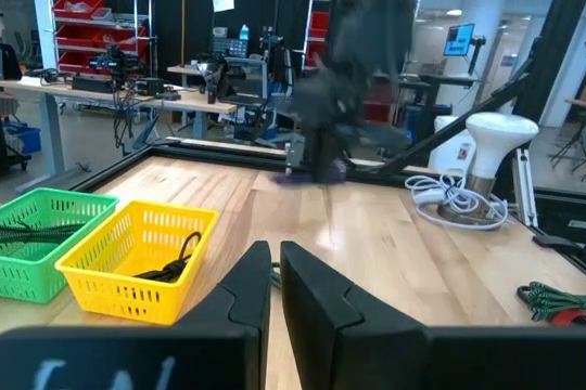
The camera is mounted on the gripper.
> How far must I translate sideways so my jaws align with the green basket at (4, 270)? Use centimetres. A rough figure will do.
23 cm to the left
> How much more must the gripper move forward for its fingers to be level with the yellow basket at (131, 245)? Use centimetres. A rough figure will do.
29 cm
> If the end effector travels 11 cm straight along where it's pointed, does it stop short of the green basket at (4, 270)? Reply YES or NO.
YES
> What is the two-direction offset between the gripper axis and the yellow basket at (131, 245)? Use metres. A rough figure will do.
0.15 m to the left, then 0.14 m down
